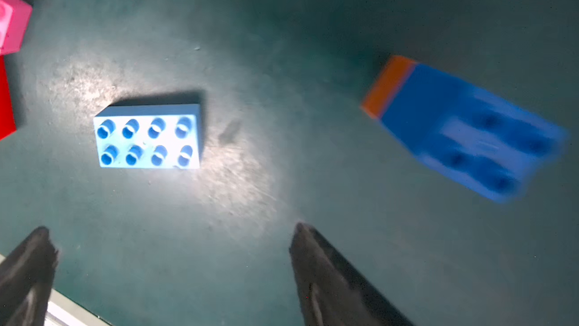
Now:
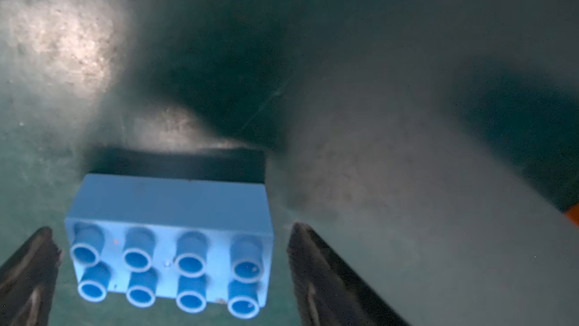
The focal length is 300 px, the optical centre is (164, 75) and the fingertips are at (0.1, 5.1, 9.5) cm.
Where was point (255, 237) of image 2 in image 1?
[188, 118]
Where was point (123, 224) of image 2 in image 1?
[123, 117]
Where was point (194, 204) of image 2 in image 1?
[158, 108]
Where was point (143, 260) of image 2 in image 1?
[131, 133]
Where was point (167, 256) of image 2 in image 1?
[144, 132]
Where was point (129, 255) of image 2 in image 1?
[124, 130]
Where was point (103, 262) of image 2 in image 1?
[112, 141]
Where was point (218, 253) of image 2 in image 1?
[170, 128]
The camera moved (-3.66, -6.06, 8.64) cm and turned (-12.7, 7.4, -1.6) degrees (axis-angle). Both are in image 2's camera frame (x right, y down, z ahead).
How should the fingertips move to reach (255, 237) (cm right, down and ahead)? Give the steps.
Same point in image 1: (188, 118)
Lens distortion: small
Without the rotation = (188, 118) rotated by (12.7, -7.4, 1.6) degrees = (149, 51)
Disparity in y = 51 - 237 = -186 px
Pixels from centre = 51 - 75 = -24 px
Depth = (focal length * move down - pixels from centre * move ahead) / disparity = (300 * (-6.06) - (-24) * 8.64) / (-186) = (-1818 - (-207.36)) / (-186) = -1610.64 / (-186) = 8.7 cm
Right of the camera ~ 2.6 cm
Down from the camera ~ 4.4 cm
Offset = (right, down, depth) - fingertips = (2.6, 4.4, 8.7) - (0.1, 5.1, 9.5) = (2.5, -0.7, -0.8) cm
Would closing now pinch that exact spot? maybe
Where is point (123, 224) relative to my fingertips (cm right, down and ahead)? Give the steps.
Same point in image 1: (123, 117)
Lens distortion: small
Without the rotation = (123, 117) rotated by (12.7, -7.4, 1.6) degrees = (83, 49)
Disparity in y = 49 - 224 = -175 px
Pixels from centre = 49 - 75 = -26 px
Depth = (focal length * move down - pixels from centre * move ahead) / disparity = (300 * (-6.06) - (-26) * 8.64) / (-175) = (-1818 - (-224.64)) / (-175) = -1593.36 / (-175) = 9.1 cm
Right of the camera ~ -1.3 cm
Down from the camera ~ 4.3 cm
Offset = (right, down, depth) - fingertips = (-1.3, 4.3, 9.1) - (0.1, 5.1, 9.5) = (-1.4, -0.8, -0.4) cm
Would closing now pinch that exact spot? yes
